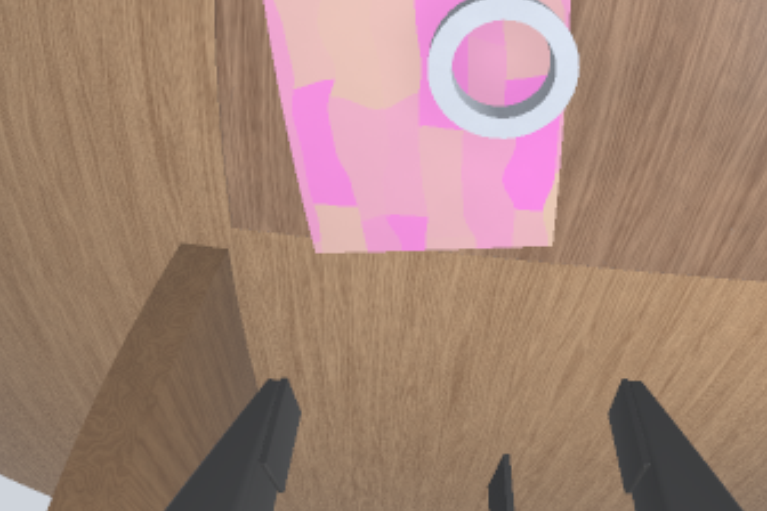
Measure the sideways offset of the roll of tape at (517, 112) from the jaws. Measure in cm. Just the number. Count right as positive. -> 4.6
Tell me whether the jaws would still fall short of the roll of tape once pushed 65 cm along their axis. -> No.
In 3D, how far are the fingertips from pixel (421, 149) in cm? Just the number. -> 32.4
